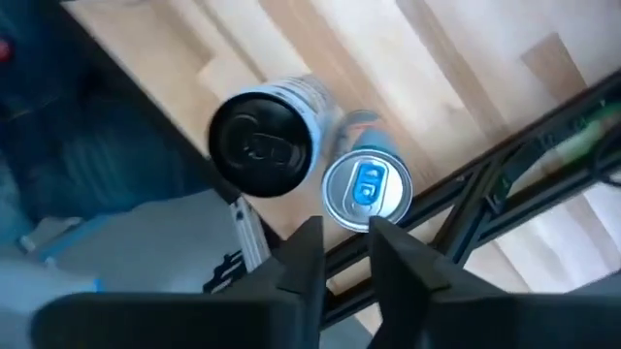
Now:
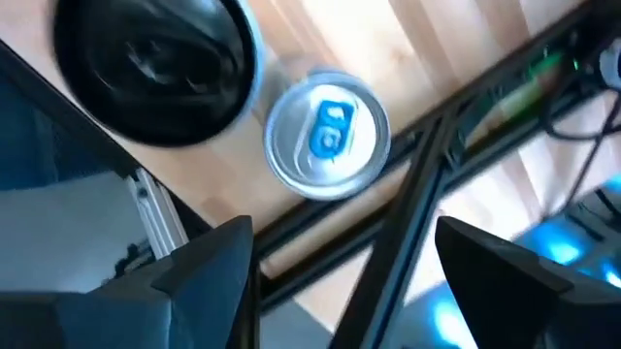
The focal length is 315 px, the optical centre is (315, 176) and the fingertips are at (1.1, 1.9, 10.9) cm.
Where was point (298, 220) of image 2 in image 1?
[355, 248]
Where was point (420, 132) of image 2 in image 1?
[469, 175]
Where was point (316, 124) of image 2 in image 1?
[357, 180]
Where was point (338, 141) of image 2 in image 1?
[373, 192]
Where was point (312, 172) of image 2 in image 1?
[356, 213]
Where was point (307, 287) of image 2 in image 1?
[365, 306]
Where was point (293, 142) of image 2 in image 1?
[342, 192]
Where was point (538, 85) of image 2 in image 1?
[599, 130]
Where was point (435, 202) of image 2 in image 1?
[473, 242]
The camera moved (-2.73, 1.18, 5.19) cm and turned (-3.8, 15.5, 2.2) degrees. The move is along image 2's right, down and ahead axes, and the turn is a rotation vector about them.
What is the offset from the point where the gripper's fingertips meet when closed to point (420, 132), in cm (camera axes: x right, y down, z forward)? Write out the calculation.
Match in image 1: (469, 175)
Lens distortion: small
Corrected for the turn = (469, 175) rotated by (3.8, -15.5, -2.2) degrees = (373, 151)
Shift in x = 373 − 420 = -47 px
Pixels from centre = 373 − 315 = 58 px
Depth = (focal length × move right − pixels from centre × move ahead) / shift = (315 × (-2.73) − 58 × 5.19) / (-47) = (-859.95 − 301.02) / (-47) = -1160.97 / (-47) = 24.7 cm
Right of the camera = (x − centre x) × depth / focal length = (420 − 315) × 24.7 / 315 = 8.2 cm
Down from the camera = (y − centre y) × depth / focal length = (132 − 176) × 24.7 / 315 = -3.5 cm
Offset = (right, down, depth) − fingertips = (8.2, -3.5, 24.7) − (1.1, 1.9, 10.9) = (7.1, -5.4, 13.8) cm
Would closing now pinch that exact spot? no
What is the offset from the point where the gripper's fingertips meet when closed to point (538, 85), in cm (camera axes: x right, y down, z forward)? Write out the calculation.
Match in image 1: (599, 130)
Lens distortion: small
Corrected for the turn = (599, 130) rotated by (3.8, -15.5, -2.2) degrees = (473, 110)
Shift in x = 473 − 538 = -65 px
Pixels from centre = 473 − 315 = 158 px
Depth = (focal length × move right − pixels from centre × move ahead) / shift = (315 × (-2.73) − 158 × 5.19) / (-65) = (-859.95 − 820.02) / (-65) = -1679.97 / (-65) = 25.8 cm
Right of the camera ≈ 18.5 cm
Down from the camera ≈ -7.6 cm
Offset = (right, down, depth) − fingertips = (18.5, -7.6, 25.8) − (1.1, 1.9, 10.9) = (17.4, -9.5, 14.9) cm
Would closing now pinch that exact spot? no
